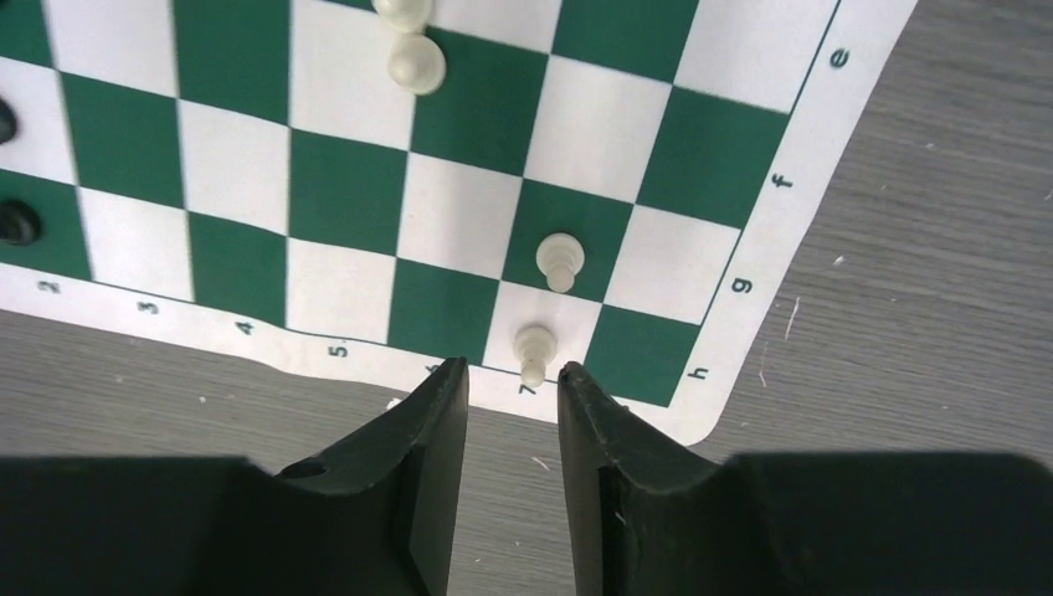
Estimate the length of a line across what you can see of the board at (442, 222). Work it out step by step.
Physical size ≈ 26.3 cm
Endpoints: (42, 222), (810, 222)
Size in the image = 810 - 42 = 768 px
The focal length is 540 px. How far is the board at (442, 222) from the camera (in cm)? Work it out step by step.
Depth = focal length * physical size / size in the image = 540 * 26.3 / 768 = 18.5 cm
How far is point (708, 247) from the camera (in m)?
0.18
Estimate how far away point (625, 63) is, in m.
0.15
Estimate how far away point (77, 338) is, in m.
0.21
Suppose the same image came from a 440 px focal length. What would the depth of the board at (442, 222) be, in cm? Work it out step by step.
Depth = focal length * physical size / size in the image = 440 * 26.3 / 768 = 15.1 cm
